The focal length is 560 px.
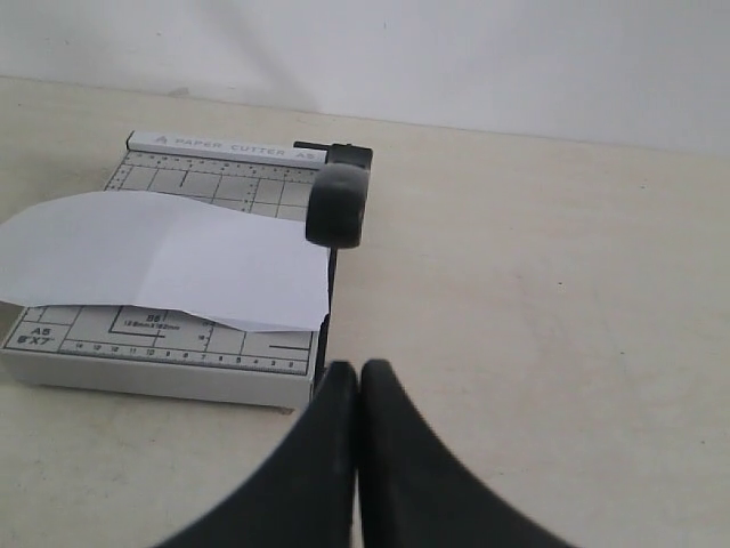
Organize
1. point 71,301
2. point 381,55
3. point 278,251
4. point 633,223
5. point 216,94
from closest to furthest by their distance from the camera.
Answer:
point 71,301
point 278,251
point 633,223
point 381,55
point 216,94

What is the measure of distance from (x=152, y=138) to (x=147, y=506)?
0.287 metres

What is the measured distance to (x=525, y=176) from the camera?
553mm

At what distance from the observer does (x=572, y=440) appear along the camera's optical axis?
349mm

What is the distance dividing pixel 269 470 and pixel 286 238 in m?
0.333

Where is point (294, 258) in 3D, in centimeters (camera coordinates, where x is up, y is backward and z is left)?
(-1.1, -38.9, 4.5)

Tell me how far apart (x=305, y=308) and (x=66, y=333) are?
139 mm

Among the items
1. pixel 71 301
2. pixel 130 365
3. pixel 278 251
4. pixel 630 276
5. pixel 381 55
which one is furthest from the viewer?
pixel 381 55

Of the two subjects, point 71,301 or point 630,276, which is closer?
point 71,301

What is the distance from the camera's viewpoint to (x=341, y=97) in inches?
23.56

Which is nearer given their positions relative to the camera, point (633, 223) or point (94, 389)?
point (94, 389)

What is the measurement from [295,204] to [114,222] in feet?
0.425

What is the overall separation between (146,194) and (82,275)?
9.1 centimetres

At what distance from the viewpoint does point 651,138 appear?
0.599 metres

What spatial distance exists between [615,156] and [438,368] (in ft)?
1.134

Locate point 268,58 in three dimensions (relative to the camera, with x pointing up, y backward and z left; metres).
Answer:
(0.187, -0.576, 0.092)

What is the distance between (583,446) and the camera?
0.346 meters

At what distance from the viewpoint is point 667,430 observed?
35.8 centimetres

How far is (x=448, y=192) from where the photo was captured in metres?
0.525

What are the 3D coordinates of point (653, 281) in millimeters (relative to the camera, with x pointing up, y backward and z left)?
(-31, -457, -236)

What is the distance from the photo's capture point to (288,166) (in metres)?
0.472

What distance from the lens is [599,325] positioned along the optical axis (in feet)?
1.370

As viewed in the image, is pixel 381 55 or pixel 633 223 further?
pixel 381 55
